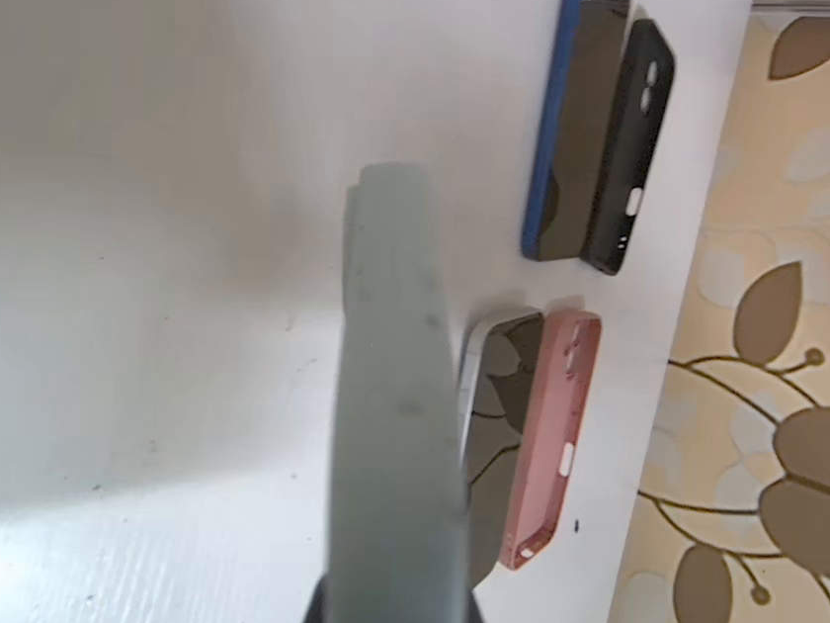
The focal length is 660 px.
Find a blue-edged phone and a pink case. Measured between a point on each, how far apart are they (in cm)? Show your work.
Blue-edged phone: pixel (597, 1), depth: about 34.5 cm
Pink case: pixel (570, 339), depth: about 43.0 cm
Difference across the image: about 17.7 cm
Depth difference = 43.0 - 34.5 = 8.5 cm
Total distance = sqrt(difference across the image^2 + depth difference^2) = sqrt(17.7^2 + 8.5^2) = 19.6 cm
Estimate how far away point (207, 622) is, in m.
0.211
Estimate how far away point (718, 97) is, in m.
0.655
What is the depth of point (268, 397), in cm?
21.6
